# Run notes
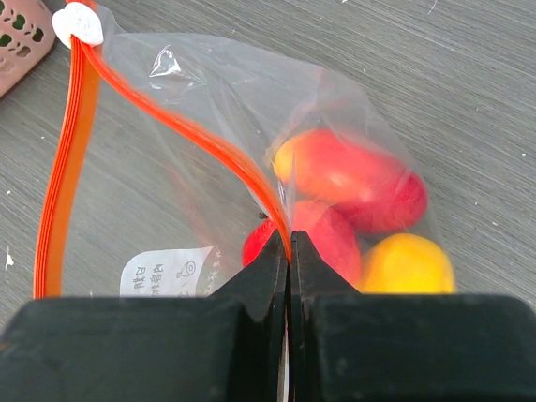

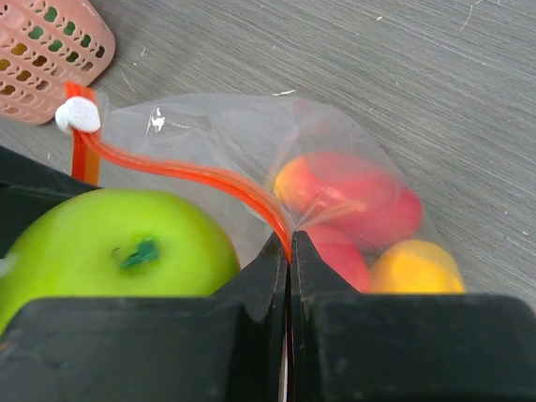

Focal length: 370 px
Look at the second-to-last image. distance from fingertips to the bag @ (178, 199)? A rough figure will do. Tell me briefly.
Approximately 22 centimetres.

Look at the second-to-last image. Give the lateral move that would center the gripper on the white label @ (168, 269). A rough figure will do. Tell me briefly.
Around 11 centimetres left.

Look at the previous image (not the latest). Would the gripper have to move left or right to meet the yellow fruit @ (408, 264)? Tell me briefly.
Right for the yellow fruit @ (408, 264).

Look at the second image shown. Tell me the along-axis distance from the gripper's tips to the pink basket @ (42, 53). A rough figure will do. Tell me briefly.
25 centimetres more.

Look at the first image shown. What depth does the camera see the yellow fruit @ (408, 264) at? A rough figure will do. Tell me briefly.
Roughly 24 centimetres from the viewpoint.

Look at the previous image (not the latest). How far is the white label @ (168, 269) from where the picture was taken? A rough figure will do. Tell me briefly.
The camera is 33 centimetres from the white label @ (168, 269).

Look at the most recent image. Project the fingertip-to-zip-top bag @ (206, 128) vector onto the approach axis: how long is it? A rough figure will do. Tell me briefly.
22 centimetres forward.

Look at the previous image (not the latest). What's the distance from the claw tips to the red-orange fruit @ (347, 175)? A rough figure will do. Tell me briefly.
12 centimetres from the fingertips.

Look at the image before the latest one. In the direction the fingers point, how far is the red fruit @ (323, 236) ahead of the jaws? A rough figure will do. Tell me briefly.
About 5 centimetres along the axis.

